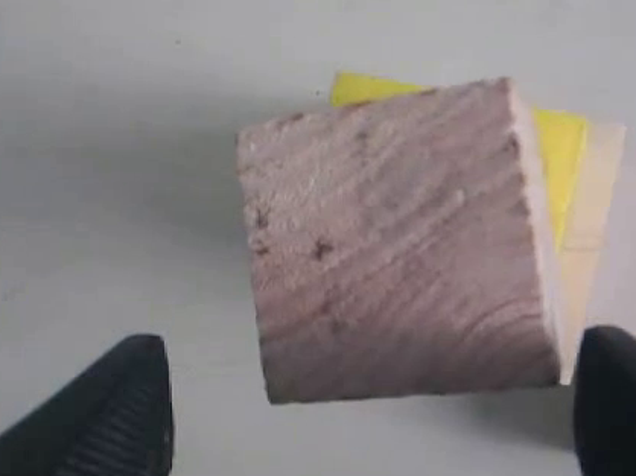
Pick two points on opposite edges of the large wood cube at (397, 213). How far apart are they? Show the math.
Real size ~ 4.7 cm
Edge pixels: (384, 101), (419, 392)
Apparent size = sqrt((419 - 384)**2 + (392 - 101)**2) = 293 px
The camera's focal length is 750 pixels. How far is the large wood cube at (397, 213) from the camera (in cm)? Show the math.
Distance = focal length * real size / apparent size = 750 * 4.7 / 293 = 12.0 cm
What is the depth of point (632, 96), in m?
0.29
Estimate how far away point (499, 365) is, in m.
0.11
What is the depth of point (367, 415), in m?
0.32
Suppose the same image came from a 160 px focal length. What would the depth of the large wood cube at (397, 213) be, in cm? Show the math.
Distance = focal length * real size / apparent size = 160 * 4.7 / 293 = 2.6 cm
